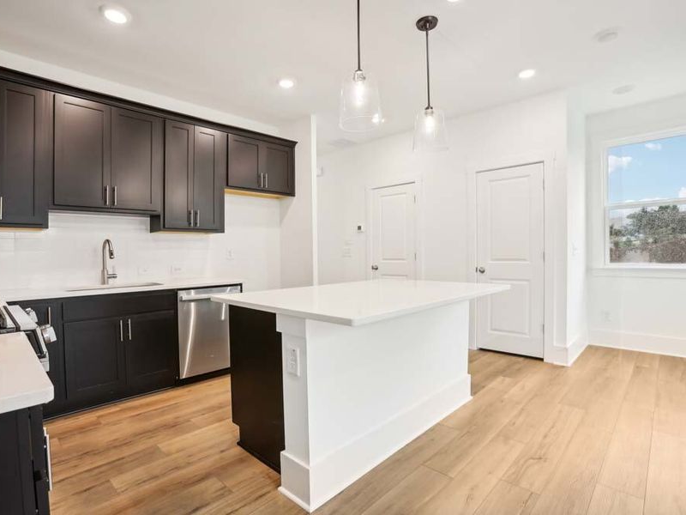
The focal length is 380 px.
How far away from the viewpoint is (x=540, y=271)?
387 centimetres

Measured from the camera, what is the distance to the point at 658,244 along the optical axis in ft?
13.6

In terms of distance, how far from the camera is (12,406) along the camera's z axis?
0.70 m

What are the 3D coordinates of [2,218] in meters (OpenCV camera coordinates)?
(-2.37, -0.27, 2.59)

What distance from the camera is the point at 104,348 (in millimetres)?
2808

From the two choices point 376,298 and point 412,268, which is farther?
point 412,268

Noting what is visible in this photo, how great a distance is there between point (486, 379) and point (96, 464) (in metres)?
2.90

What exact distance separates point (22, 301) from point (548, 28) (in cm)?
395

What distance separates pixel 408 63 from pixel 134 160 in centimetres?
243

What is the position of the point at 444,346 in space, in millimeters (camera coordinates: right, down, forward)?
(705, 619, 2692)

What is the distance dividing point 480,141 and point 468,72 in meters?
1.06

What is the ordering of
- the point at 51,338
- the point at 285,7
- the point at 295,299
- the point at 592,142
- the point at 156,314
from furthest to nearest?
the point at 592,142
the point at 156,314
the point at 285,7
the point at 295,299
the point at 51,338

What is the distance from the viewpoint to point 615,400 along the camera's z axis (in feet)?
9.56

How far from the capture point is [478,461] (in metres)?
2.09

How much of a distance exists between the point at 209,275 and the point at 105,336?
1.34 metres

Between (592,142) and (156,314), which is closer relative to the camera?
(156,314)

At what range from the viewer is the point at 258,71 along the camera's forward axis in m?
3.20

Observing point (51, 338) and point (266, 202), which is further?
point (266, 202)

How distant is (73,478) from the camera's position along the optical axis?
1902 mm

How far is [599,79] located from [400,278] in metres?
2.81

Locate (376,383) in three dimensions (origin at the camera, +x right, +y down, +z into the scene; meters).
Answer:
(0.18, 0.69, 2.11)

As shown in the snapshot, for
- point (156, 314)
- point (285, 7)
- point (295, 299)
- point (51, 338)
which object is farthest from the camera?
point (156, 314)

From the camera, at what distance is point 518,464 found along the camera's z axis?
2.05 metres
